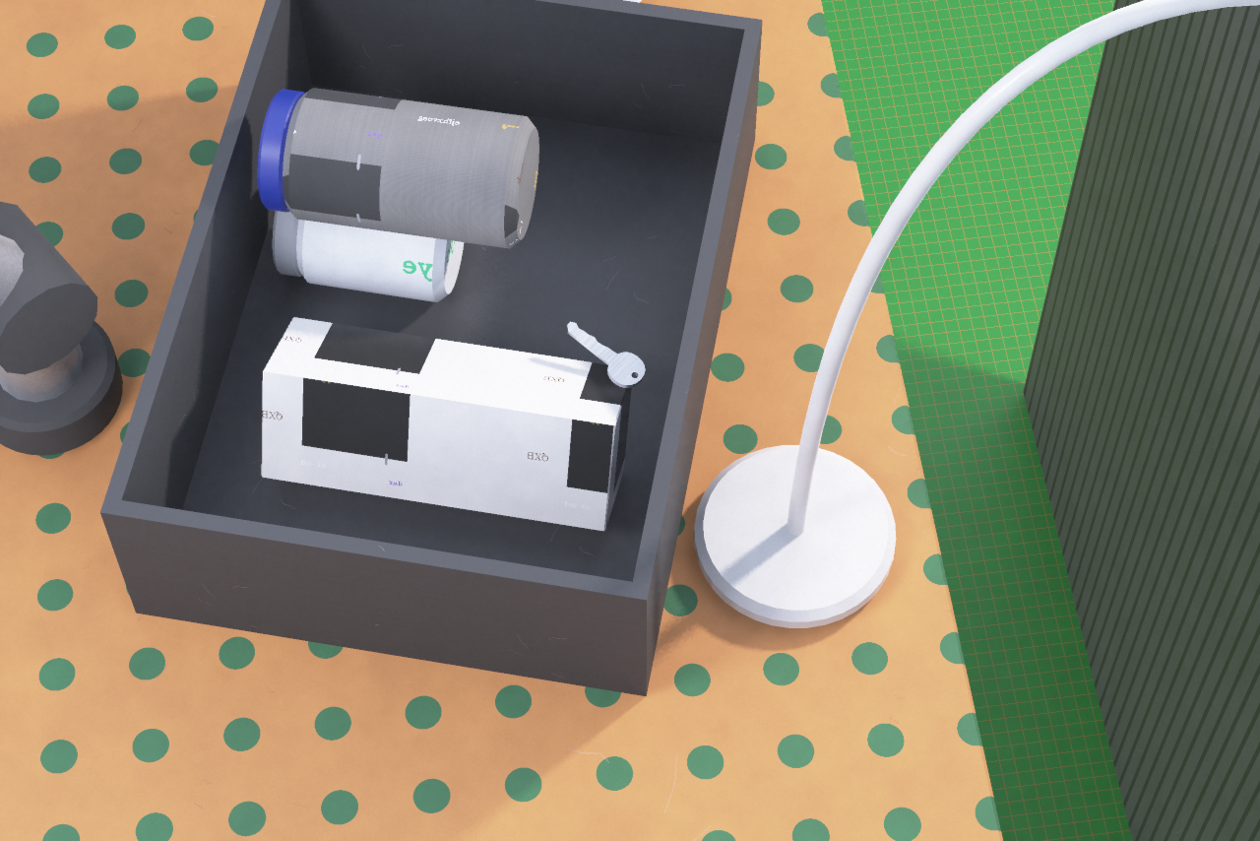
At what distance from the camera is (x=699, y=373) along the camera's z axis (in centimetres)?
154.6

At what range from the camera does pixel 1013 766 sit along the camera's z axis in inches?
98.67

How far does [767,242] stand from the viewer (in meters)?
1.680

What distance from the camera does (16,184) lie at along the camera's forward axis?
5.594 ft

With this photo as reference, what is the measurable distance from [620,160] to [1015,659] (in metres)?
1.013

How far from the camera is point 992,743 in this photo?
2.519m

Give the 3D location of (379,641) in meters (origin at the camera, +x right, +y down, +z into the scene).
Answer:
(-0.142, 0.126, 1.521)

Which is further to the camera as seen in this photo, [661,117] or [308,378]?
[661,117]

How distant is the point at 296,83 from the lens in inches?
66.92

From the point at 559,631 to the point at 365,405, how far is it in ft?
0.573

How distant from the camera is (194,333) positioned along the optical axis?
1.546 m

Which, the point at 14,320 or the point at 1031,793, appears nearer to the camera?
the point at 14,320

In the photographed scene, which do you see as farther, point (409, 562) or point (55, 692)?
point (55, 692)

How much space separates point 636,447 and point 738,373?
8.3cm

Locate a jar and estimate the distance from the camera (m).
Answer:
(399, 165), 1.528 m

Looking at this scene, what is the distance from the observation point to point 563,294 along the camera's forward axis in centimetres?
165.7

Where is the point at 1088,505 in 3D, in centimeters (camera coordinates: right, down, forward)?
(42.7, 7.9, 249.1)

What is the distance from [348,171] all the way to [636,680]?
0.334 meters

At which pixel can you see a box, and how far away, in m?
(444,423), 1.516 m
